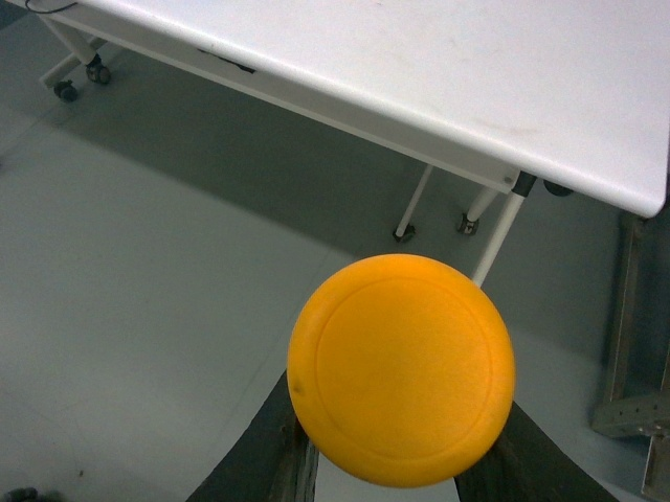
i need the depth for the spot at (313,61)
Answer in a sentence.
Seen from the camera, the spot at (313,61) lies at a depth of 46.7 cm.
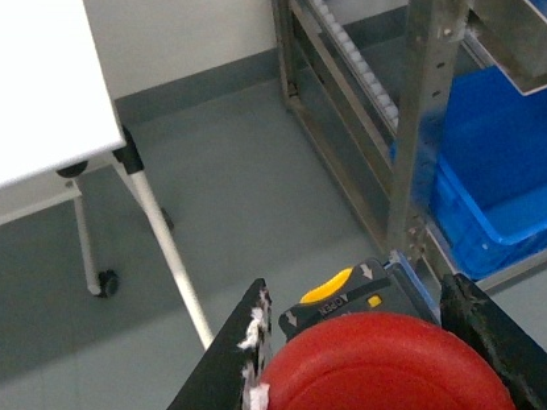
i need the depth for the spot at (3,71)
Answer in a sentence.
Seen from the camera, the spot at (3,71) lies at a depth of 64.0 cm.
